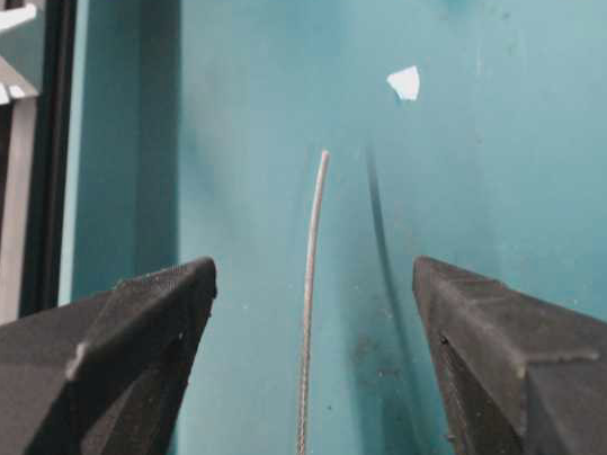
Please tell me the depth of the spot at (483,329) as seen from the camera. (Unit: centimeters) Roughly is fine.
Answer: About 10 cm from the camera.
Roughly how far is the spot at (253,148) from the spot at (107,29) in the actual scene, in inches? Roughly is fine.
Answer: roughly 3 in
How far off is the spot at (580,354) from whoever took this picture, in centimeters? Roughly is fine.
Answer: Somewhere near 8 cm.
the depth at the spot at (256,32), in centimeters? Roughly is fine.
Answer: Estimated at 24 cm.
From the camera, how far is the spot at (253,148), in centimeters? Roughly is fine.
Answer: 23 cm from the camera.
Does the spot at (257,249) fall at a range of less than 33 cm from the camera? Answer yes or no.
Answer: Yes.
